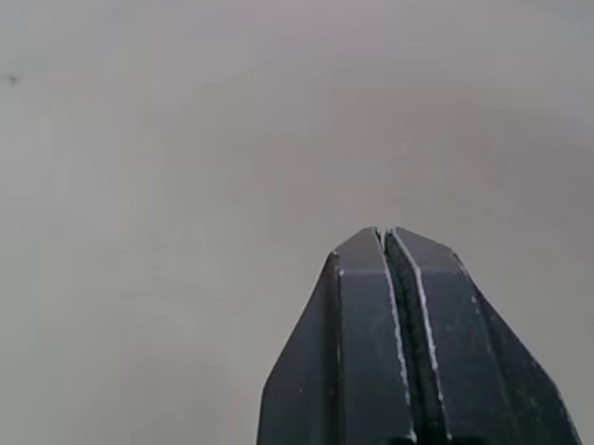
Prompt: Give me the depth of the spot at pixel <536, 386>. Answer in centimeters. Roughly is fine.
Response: 6 cm

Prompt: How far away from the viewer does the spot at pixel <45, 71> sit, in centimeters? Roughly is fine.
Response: 22 cm

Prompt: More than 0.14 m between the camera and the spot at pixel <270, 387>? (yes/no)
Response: No

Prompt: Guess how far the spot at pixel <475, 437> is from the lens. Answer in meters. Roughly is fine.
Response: 0.06 m

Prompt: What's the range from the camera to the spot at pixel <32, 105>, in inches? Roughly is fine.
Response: 8 in

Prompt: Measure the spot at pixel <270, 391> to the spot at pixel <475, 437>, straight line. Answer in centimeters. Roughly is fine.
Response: 2 cm

